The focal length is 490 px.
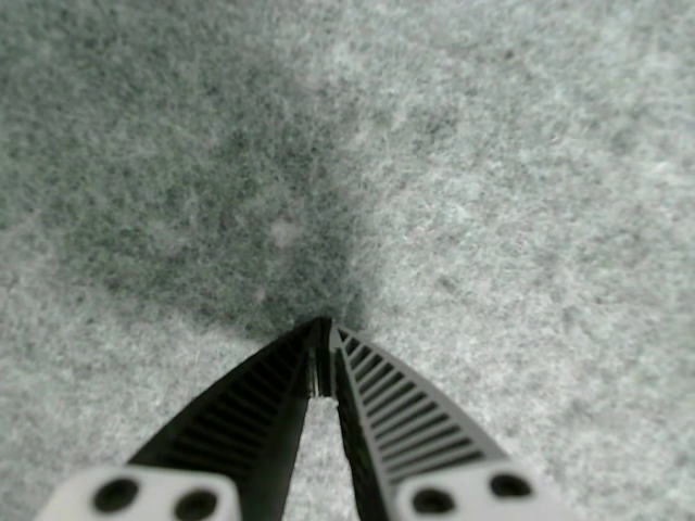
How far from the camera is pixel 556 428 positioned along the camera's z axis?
0.423ft

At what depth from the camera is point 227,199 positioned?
114 mm

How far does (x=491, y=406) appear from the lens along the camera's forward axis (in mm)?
127

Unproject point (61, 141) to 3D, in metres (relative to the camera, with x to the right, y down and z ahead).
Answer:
(-0.061, -0.025, 0.109)

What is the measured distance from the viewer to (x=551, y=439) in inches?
5.10

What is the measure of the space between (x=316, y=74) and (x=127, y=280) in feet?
0.212

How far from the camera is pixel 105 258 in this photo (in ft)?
0.379

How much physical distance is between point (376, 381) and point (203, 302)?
4.6 cm

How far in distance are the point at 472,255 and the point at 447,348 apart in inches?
0.96

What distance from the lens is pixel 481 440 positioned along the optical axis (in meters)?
0.085

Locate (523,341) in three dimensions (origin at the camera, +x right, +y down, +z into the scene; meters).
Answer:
(0.046, 0.021, 0.123)

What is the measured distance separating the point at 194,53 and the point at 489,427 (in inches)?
4.50

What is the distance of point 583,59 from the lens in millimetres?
109

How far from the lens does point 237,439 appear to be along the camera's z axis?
0.089 metres

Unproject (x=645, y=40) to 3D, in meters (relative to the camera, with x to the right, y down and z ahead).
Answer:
(0.068, -0.047, 0.109)

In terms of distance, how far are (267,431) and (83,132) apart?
0.248 ft

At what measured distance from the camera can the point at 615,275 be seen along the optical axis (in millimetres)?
120

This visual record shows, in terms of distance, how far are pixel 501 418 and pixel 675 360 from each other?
0.046m
